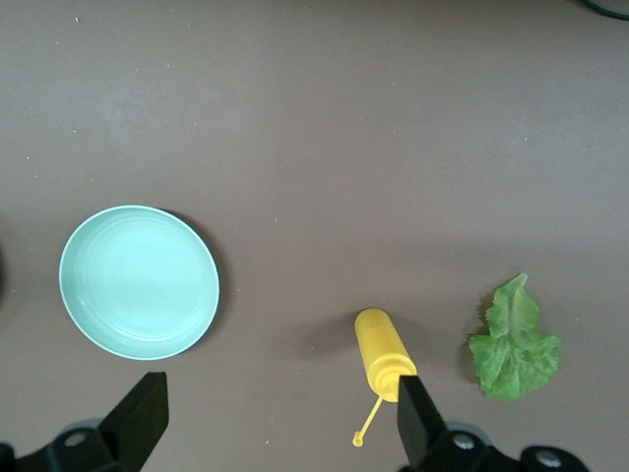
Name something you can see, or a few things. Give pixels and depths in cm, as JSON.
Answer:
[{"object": "mint-green plate", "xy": [138, 281], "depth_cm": 50.0}, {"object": "green lettuce leaf", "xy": [514, 346], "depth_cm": 50.5}, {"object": "yellow squeeze bottle", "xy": [382, 351], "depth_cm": 39.1}]

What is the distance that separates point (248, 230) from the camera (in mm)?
494

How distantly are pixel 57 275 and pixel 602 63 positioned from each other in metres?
0.716

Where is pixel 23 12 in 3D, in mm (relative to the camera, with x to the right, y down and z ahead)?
(-334, -257, 450)

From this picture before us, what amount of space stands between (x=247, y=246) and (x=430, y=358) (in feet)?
0.932

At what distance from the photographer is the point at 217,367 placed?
52.7 centimetres

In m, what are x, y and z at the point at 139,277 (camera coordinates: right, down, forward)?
(-0.224, 0.053, 0.499)

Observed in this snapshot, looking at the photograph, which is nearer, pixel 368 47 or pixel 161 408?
pixel 161 408

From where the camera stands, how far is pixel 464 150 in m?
0.474

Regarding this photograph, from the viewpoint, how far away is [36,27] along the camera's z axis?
453 mm

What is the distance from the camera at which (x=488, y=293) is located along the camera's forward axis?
506 millimetres

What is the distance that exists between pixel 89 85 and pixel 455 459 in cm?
53.0

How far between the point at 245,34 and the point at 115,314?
384 mm

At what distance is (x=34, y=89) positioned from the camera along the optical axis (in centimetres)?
46.5

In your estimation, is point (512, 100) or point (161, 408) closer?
point (161, 408)

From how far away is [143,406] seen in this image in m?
0.127

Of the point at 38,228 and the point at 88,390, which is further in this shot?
the point at 88,390

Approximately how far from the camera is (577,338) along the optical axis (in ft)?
1.694
